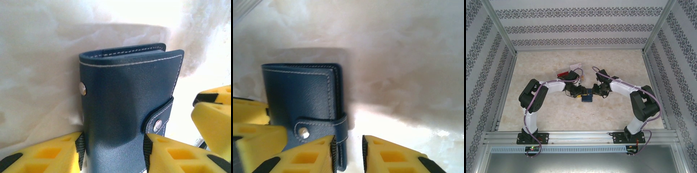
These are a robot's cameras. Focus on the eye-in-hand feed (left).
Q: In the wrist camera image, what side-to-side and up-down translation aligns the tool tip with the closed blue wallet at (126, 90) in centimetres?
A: Right 0.6 centimetres, up 3.9 centimetres.
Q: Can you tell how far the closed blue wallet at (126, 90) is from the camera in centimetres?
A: 7.3 centimetres.
